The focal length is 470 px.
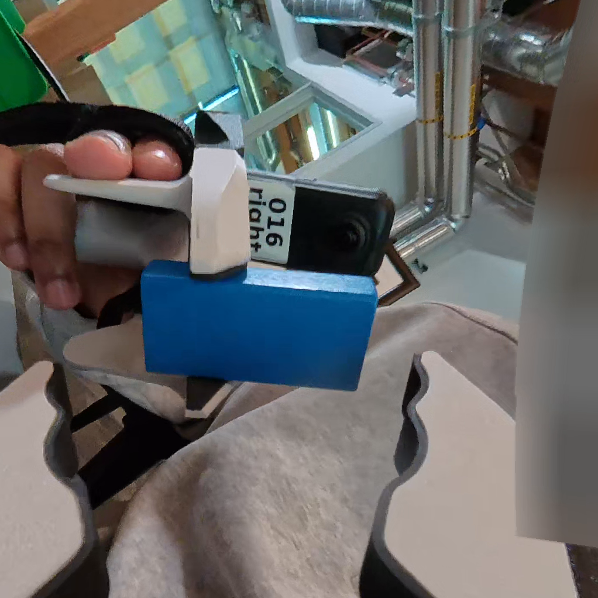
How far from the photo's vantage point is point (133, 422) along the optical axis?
38.8cm

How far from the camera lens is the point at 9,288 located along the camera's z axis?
326 mm

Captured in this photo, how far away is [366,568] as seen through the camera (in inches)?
2.79

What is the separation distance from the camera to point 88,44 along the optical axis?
2470 millimetres

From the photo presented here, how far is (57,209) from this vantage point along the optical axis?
180mm

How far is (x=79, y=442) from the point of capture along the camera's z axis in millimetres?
518

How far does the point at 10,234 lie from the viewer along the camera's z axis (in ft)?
0.604

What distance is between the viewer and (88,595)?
0.200 ft

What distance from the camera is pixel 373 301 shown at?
125 mm
